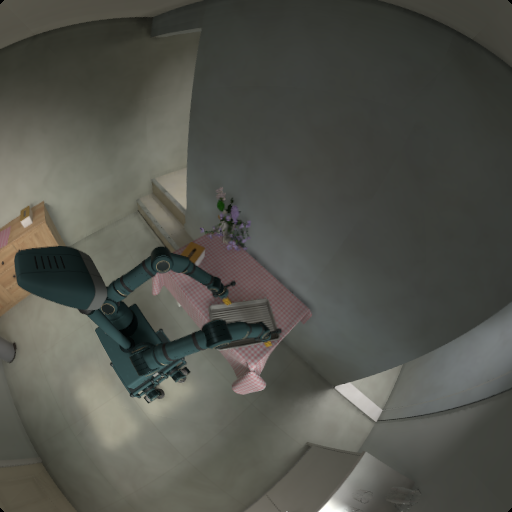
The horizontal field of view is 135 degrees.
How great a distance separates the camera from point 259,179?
1288 millimetres

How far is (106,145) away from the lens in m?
1.785

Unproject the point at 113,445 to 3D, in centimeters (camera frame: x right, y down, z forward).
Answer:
(-122.1, 162.3, 104.7)

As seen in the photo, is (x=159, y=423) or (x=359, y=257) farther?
(x=159, y=423)

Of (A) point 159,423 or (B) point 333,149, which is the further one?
(A) point 159,423

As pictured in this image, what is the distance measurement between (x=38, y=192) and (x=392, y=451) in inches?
165.90

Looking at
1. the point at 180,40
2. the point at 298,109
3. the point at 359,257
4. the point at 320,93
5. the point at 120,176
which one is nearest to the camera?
the point at 320,93

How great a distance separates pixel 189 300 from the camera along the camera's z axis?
4.496 feet

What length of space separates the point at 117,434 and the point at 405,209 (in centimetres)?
254.9

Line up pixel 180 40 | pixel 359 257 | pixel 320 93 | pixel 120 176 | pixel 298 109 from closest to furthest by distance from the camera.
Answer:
1. pixel 320 93
2. pixel 298 109
3. pixel 359 257
4. pixel 180 40
5. pixel 120 176

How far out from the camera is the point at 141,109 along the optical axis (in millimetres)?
1798

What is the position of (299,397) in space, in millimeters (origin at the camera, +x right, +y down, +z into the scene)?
(413, 1343, 1725)

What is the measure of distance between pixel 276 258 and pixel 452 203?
116.5 cm

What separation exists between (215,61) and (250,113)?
501 millimetres

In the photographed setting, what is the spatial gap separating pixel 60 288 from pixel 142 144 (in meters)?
2.466

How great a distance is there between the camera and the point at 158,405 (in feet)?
4.675

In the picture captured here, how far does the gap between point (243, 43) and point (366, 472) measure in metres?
2.543

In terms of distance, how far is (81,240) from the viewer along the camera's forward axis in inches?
88.22

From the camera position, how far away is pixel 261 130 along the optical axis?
3.559 ft

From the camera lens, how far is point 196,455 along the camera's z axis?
3.978 feet

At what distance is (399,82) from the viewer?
504 mm

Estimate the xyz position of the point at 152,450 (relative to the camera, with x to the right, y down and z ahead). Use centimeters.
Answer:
(-86.7, 162.8, 114.0)

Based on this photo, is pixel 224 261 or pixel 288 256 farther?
pixel 224 261
